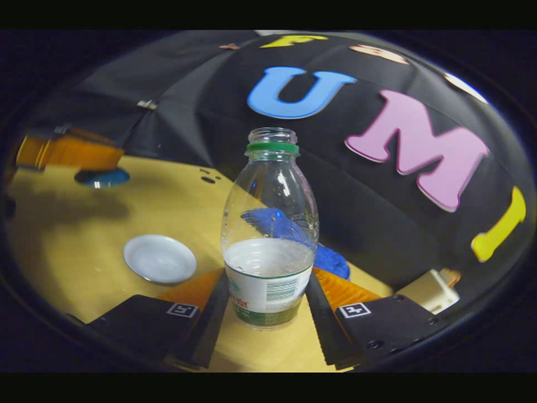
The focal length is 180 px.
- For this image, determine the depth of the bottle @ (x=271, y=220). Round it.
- Roughly 4in from the viewpoint.
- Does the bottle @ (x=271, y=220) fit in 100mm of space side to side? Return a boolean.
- True
